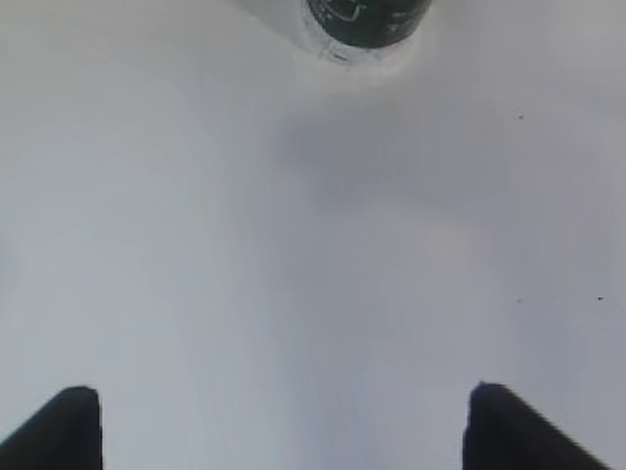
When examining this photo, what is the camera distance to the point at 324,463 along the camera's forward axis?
35.1 cm

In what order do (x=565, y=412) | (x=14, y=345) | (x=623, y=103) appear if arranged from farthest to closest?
(x=623, y=103)
(x=565, y=412)
(x=14, y=345)

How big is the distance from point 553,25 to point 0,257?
0.306 m

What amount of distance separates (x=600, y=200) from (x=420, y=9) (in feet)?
0.466

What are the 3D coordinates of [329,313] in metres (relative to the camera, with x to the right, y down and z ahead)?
(0.008, 0.038, 0.364)

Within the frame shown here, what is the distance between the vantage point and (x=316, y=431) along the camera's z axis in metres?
0.353

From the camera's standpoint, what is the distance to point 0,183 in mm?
351

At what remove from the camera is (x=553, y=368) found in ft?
1.234

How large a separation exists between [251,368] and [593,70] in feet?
0.780

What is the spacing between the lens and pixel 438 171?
15.19 inches

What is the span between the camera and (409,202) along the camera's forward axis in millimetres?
380

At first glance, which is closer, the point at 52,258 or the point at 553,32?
the point at 52,258

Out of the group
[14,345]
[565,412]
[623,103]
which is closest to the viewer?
[14,345]

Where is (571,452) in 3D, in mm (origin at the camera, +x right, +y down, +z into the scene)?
(32, 27, 97)

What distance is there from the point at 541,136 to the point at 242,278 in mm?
172

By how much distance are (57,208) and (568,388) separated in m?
0.262

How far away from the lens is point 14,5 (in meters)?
0.367

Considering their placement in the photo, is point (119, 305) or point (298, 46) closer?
point (119, 305)

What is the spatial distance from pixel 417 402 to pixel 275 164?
0.441 ft

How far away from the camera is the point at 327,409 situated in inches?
13.99

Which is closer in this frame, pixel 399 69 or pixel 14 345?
pixel 14 345

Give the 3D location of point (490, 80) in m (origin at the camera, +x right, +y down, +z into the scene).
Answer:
(0.092, -0.081, 0.399)

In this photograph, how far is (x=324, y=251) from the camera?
36.9cm
